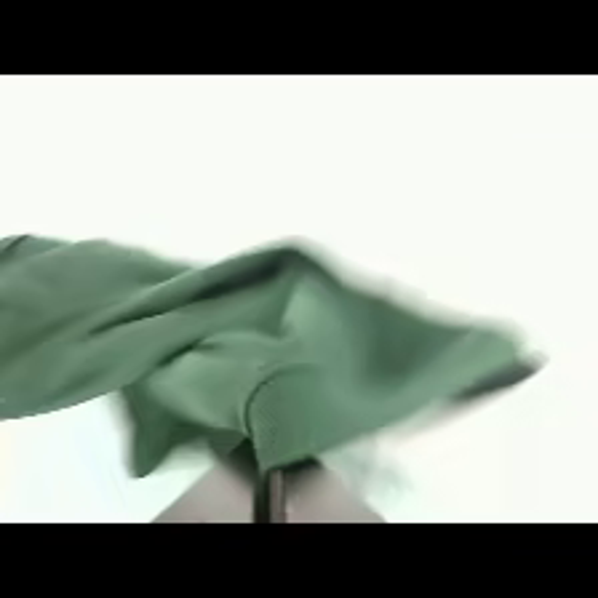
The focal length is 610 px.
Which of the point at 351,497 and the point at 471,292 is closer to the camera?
the point at 351,497

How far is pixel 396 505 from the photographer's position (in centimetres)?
39.1

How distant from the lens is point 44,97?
619 millimetres

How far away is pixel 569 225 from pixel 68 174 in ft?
1.469

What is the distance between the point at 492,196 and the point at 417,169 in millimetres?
52

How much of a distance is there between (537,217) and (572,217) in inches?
0.71

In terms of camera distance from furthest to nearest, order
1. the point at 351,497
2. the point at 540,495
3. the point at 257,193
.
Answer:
the point at 257,193
the point at 540,495
the point at 351,497

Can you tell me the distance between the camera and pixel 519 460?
14.01 inches

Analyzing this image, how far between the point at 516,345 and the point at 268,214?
206mm

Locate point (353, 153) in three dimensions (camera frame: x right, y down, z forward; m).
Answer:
(0.066, -0.126, 0.432)

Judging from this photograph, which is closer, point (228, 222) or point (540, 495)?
point (540, 495)

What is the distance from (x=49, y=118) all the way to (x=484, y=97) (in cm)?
42.4

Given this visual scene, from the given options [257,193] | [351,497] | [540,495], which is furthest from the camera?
[257,193]

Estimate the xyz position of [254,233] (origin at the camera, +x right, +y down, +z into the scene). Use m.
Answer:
(-0.004, -0.077, 0.475)

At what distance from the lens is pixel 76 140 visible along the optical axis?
0.589 m

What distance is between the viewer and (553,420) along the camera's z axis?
0.348 m

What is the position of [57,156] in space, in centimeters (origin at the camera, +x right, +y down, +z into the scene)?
(-20.0, -17.4, 60.5)

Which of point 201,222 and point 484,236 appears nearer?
point 484,236

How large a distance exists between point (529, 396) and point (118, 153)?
0.403m

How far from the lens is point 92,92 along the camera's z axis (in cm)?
58.2

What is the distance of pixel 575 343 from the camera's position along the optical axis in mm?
345

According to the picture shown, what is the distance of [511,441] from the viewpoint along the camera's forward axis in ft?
1.177

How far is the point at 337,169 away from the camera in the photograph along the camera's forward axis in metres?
0.437
